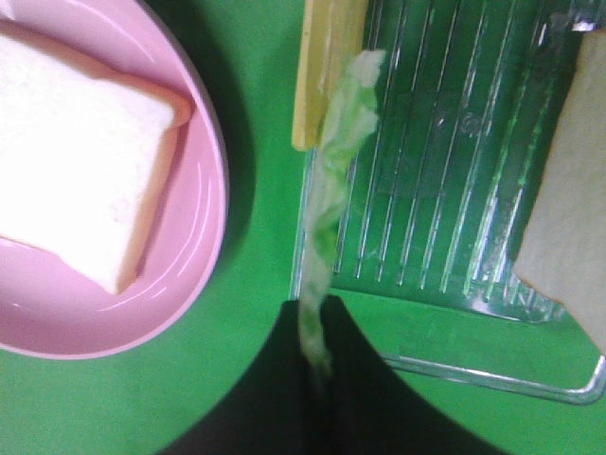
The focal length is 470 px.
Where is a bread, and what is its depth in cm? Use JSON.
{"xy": [89, 132], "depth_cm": 21.5}
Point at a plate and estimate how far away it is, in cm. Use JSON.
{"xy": [58, 315], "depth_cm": 26.8}
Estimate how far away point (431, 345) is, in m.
0.255
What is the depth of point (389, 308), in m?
0.252
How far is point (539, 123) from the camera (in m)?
0.208
